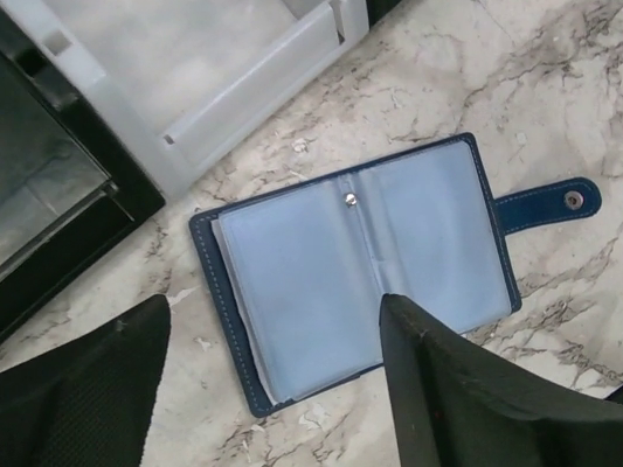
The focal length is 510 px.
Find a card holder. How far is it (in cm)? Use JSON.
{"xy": [392, 227], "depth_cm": 25.8}
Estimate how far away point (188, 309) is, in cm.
24.3
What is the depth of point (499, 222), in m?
0.278
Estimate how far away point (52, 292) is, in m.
0.200
